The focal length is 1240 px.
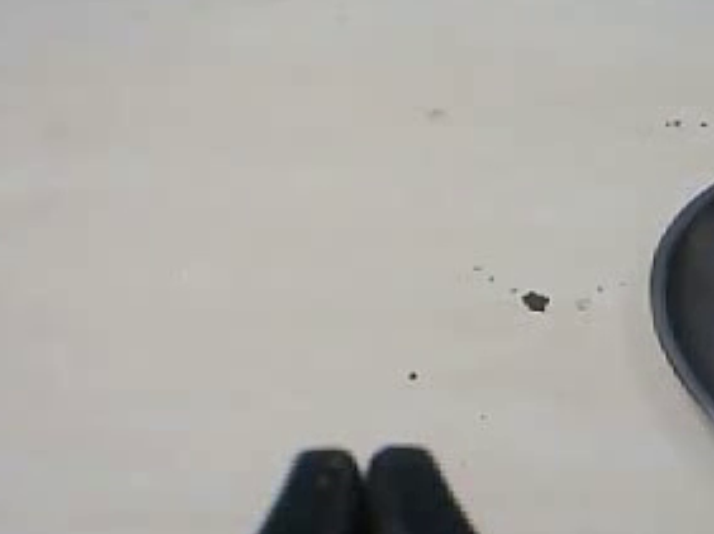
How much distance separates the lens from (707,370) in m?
0.371

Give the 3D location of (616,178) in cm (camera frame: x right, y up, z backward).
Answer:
(9.8, 3.4, -47.0)

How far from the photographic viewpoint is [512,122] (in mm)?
506

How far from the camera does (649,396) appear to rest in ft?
1.236

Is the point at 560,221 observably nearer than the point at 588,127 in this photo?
Yes

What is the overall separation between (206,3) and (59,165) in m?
0.151

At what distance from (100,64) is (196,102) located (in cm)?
5.9

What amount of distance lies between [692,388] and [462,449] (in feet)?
0.222

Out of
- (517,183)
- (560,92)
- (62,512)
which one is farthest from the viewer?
(560,92)

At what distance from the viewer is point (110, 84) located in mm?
540

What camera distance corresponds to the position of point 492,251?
1.431 ft

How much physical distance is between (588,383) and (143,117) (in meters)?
0.230

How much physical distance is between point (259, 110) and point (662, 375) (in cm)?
21.4

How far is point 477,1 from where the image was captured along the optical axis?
0.597 m

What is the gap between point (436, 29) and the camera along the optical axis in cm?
57.3

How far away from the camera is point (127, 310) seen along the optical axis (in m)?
0.415

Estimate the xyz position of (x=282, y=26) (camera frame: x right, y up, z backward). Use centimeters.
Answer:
(-3.5, 11.3, -58.0)

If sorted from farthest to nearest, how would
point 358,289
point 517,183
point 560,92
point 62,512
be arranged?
point 560,92 > point 517,183 > point 358,289 > point 62,512

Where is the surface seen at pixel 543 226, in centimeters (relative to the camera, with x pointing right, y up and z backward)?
(6.7, 1.5, -44.6)

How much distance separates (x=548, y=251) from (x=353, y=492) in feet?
1.106

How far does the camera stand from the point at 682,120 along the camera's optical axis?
502 mm

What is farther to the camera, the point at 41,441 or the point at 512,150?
the point at 512,150

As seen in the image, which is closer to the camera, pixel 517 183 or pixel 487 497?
pixel 487 497
